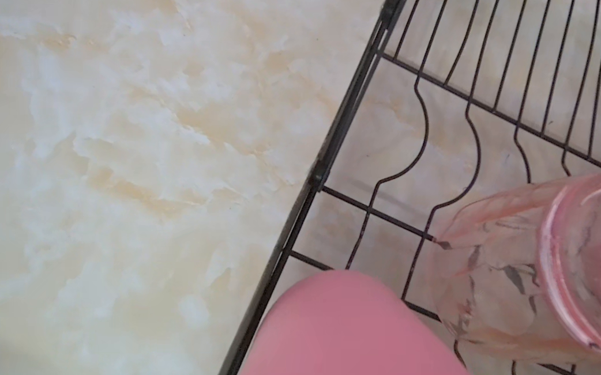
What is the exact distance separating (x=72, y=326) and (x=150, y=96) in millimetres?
124

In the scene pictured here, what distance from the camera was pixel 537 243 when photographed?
126mm

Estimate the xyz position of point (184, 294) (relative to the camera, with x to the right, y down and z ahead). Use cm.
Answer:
(-6.1, 5.5, 21.9)

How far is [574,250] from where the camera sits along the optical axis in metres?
0.122

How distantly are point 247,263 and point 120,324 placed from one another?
0.226 ft

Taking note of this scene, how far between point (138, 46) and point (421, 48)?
0.596 ft

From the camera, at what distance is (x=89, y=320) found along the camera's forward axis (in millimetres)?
214

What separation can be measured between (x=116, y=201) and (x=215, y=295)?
73mm

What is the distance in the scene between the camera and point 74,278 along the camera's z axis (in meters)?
0.219

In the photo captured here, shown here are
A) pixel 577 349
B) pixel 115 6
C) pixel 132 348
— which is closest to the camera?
pixel 577 349

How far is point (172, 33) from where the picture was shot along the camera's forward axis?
0.258 m

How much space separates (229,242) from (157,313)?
5.0cm

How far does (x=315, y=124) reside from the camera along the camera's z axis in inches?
9.81

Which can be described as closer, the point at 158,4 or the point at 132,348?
the point at 132,348

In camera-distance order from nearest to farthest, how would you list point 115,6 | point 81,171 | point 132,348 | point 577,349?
point 577,349, point 132,348, point 81,171, point 115,6

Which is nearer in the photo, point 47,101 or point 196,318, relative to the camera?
point 196,318

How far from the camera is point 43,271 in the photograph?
219 millimetres

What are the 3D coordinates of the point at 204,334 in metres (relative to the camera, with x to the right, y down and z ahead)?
(-0.049, 0.075, 0.214)

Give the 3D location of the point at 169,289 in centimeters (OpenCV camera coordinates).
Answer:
(-6.8, 5.2, 21.9)

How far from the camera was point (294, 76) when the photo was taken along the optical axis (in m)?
0.256

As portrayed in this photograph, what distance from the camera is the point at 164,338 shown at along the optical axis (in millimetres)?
213

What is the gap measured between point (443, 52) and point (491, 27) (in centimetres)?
4.3

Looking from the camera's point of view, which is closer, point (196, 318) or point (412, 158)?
point (196, 318)
